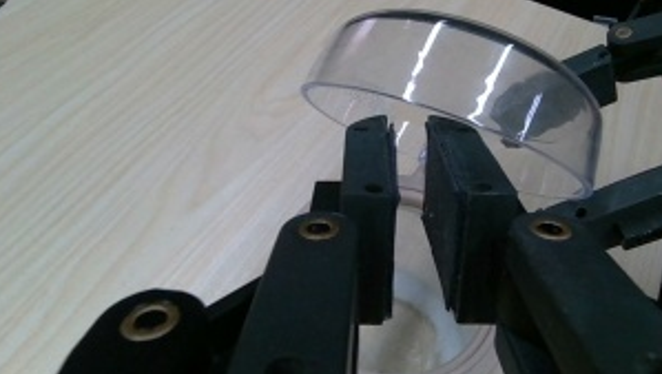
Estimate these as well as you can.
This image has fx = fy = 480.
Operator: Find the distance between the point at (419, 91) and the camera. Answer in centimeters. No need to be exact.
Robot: 10 cm.
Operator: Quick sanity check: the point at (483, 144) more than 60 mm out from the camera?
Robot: Yes.
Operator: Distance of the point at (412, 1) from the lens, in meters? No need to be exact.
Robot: 0.39 m.
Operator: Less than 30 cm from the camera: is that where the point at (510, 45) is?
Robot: Yes.
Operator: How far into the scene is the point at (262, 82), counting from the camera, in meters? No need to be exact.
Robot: 0.34 m.
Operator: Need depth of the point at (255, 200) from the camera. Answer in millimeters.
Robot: 282 mm.
